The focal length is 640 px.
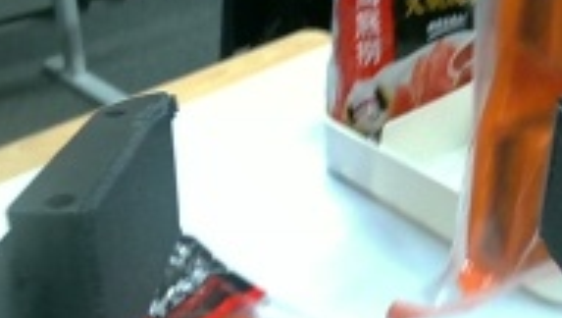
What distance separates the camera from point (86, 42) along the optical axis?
2.291 metres

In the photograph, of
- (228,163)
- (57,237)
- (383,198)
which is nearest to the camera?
(57,237)

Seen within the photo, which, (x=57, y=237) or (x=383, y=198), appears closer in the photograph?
(x=57, y=237)

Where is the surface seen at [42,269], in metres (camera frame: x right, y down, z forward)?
(-0.027, 0.013, 0.075)

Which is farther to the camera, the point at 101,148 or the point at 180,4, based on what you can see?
the point at 180,4

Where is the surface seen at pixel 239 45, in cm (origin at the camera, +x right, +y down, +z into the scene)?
(-10.6, -30.0, 170.9)

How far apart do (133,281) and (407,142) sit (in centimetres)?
39.8

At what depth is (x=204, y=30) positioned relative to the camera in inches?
95.90

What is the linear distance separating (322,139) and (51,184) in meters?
0.463

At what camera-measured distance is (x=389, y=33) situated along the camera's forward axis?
440 millimetres

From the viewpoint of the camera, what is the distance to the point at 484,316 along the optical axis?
373 mm

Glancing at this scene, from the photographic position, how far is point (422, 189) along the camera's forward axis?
1.363ft

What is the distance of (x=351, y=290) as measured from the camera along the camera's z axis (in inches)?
15.35

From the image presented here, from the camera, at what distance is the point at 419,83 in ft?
1.526

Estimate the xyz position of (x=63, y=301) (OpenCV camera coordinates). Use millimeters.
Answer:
(-25, 17, 76)

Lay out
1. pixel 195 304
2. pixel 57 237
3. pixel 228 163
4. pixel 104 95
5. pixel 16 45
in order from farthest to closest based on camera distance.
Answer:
pixel 16 45
pixel 104 95
pixel 228 163
pixel 195 304
pixel 57 237

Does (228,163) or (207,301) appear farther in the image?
(228,163)

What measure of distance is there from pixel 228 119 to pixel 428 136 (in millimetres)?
179

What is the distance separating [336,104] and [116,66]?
1.797 m

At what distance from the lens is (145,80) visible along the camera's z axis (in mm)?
2067

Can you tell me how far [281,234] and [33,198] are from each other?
0.360m

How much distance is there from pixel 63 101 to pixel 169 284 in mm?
1688

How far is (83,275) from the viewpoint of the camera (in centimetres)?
7.5
